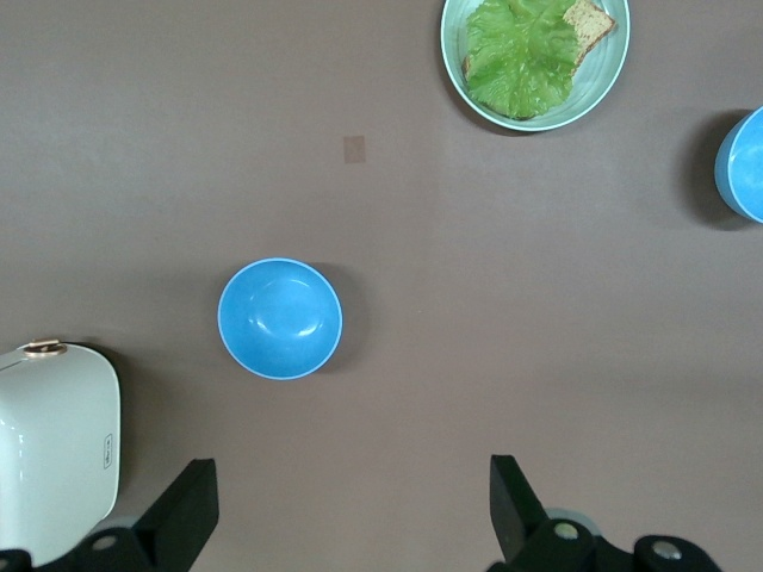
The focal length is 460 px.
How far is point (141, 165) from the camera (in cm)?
52.6
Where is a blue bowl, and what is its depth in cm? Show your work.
Location: (279, 312)
Endpoints: (218, 318), (341, 318)
Apparent size = 341 - 218 = 123 px
Actual size ≈ 13.4 cm
Depth = focal length × actual size / apparent size = 460 × 13.4 / 123 = 50.1 cm
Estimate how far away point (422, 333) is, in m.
0.557
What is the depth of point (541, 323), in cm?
55.4
